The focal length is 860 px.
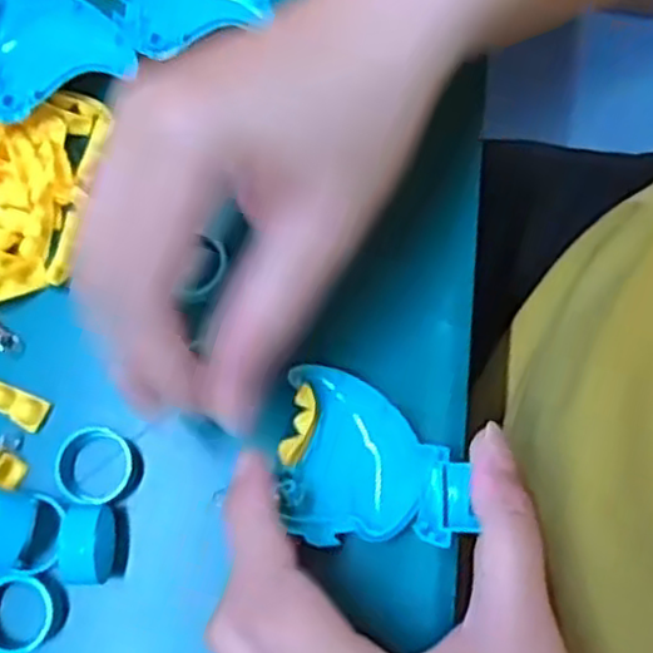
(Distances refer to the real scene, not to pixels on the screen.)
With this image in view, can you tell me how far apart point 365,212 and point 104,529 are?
14.0cm

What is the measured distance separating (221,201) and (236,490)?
0.088m

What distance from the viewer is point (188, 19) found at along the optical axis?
32.9 centimetres

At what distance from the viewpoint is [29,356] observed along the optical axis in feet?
1.051

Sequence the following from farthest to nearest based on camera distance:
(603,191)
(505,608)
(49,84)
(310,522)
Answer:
1. (603,191)
2. (49,84)
3. (310,522)
4. (505,608)

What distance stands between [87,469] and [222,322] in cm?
10.0

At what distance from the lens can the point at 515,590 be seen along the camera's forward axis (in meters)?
0.252

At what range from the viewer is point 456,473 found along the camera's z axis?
27.8cm

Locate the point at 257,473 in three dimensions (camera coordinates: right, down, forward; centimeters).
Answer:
(-2.0, 4.3, 25.8)

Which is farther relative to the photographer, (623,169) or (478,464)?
(623,169)

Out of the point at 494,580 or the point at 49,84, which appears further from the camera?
the point at 49,84

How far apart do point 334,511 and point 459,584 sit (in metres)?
0.054

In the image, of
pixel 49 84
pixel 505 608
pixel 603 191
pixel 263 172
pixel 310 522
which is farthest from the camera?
pixel 603 191

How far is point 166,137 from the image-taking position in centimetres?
20.9

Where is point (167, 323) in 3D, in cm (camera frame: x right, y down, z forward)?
(-4.2, -0.1, 22.8)

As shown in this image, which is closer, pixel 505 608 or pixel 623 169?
pixel 505 608

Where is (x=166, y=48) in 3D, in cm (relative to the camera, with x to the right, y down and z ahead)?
(-6.0, -10.5, 32.2)

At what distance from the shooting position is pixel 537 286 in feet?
1.472

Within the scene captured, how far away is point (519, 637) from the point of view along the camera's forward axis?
0.807 feet

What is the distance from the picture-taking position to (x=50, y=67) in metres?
0.314

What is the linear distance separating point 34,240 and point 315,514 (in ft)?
0.459

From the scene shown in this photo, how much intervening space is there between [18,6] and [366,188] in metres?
0.170

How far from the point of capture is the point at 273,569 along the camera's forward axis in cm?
24.2
